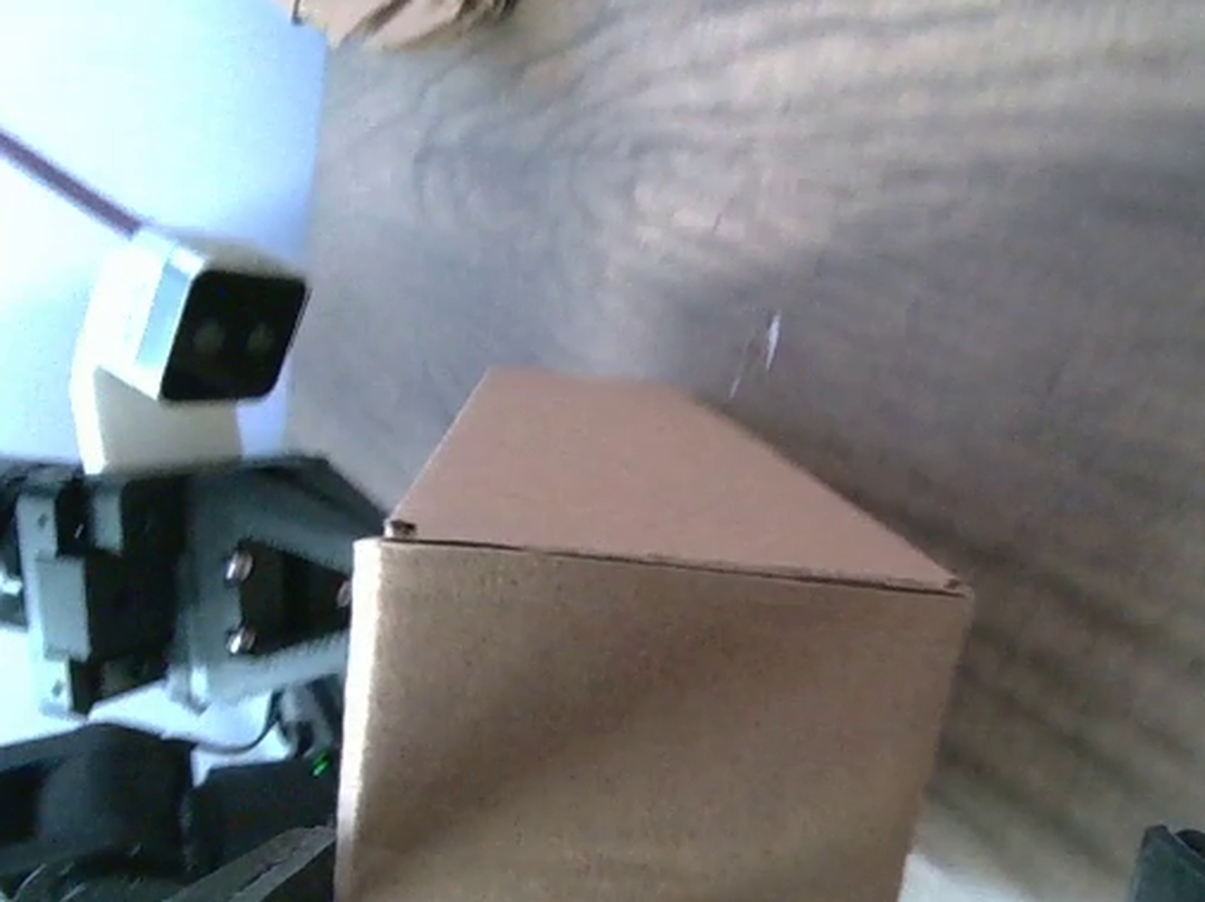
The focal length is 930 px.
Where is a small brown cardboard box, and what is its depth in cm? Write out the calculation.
Location: (651, 681)
Edge pixels: (347, 740), (924, 776)
Size in the image = √((924 − 347)² + (776 − 740)²) = 578 px
Actual size ≈ 5.2 cm
Depth = focal length × actual size ÷ size in the image = 930 × 5.2 ÷ 578 = 8.4 cm
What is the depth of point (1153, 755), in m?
0.149
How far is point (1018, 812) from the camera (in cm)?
16.9
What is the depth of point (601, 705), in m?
0.082
